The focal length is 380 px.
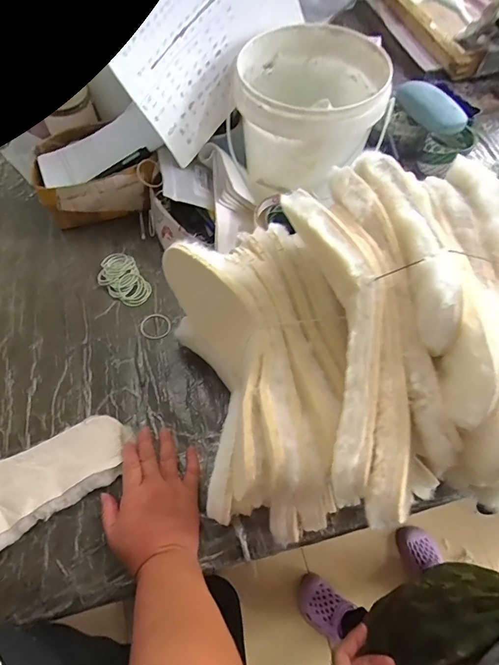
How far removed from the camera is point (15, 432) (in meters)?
0.483

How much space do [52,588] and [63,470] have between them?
4.61 inches

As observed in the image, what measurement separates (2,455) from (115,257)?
31.4 cm

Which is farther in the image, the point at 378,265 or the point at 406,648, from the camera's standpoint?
the point at 406,648

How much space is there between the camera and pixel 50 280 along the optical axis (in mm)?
592

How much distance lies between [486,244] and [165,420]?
1.290 feet

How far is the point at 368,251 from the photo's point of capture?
0.961 ft

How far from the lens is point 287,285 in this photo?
398mm

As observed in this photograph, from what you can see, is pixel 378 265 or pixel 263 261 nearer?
pixel 378 265

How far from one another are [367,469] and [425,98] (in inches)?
26.51

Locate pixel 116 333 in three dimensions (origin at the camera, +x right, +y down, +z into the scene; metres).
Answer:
(-0.191, 0.001, 0.551)

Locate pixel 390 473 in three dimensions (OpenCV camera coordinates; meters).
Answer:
(0.095, 0.094, 0.258)

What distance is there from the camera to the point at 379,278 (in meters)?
0.283

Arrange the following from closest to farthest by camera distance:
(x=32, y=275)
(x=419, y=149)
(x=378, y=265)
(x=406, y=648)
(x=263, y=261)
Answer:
(x=378, y=265)
(x=263, y=261)
(x=406, y=648)
(x=32, y=275)
(x=419, y=149)

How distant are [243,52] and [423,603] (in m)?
0.827

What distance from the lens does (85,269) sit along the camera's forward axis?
1.970ft

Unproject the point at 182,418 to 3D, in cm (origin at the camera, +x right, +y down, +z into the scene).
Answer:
(-8.5, 11.1, 49.3)

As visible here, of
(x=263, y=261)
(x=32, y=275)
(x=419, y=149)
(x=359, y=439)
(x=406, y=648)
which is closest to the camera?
(x=359, y=439)

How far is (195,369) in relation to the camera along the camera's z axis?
52.4 cm

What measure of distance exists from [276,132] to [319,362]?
0.328m

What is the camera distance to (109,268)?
1.929ft

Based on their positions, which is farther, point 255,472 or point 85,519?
point 85,519

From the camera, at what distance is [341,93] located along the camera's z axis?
2.029 feet
